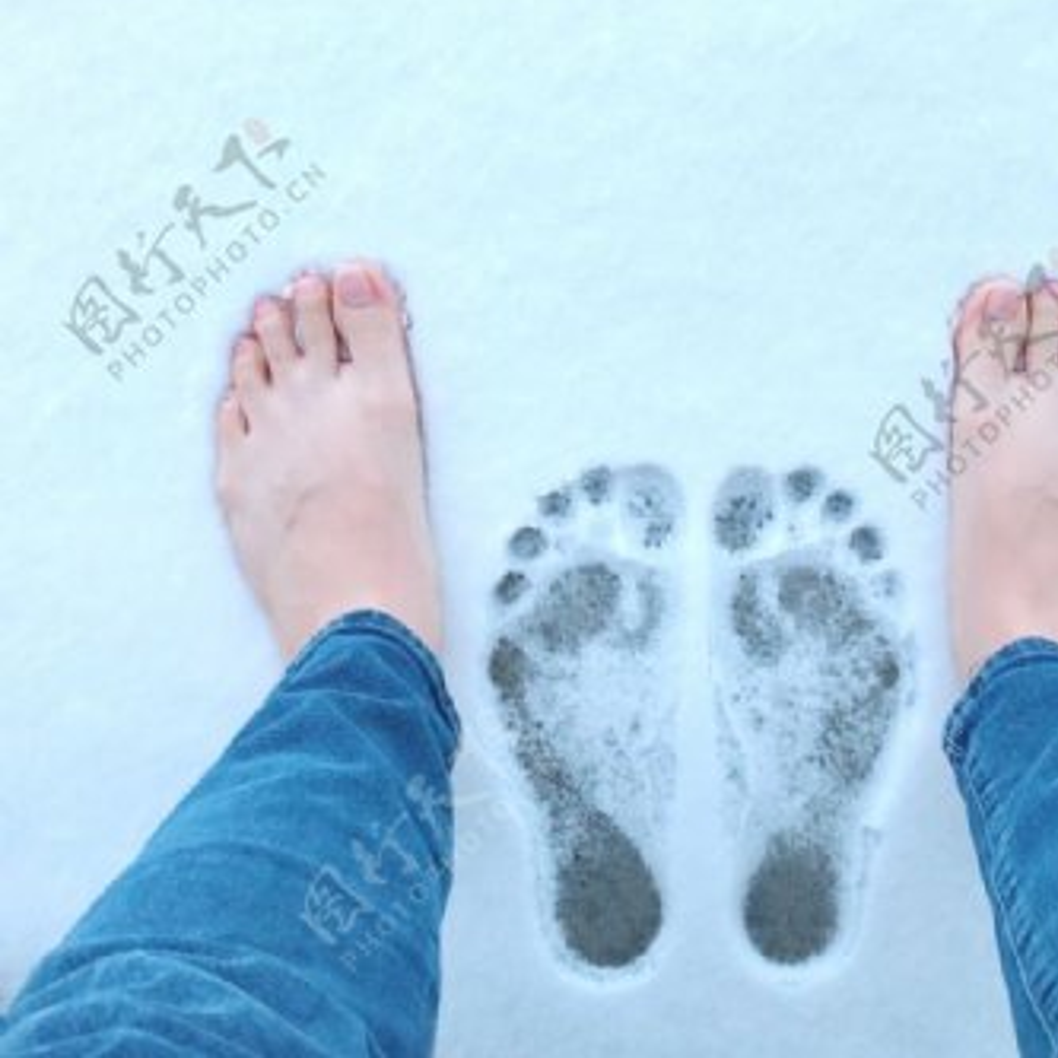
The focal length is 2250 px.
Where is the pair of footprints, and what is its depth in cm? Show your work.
Position in the image: (764, 697)
Edges: (656, 468), (770, 957)
Size in the image = √((770 - 656)² + (957 - 468)²) = 502 px
Physical size ≈ 23.5 cm
Distance from the camera = focal length · physical size / size in the image = 2250 · 23.5 / 502 = 105.3 cm
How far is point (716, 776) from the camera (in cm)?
105.2
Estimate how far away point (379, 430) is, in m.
1.043
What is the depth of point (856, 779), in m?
1.054
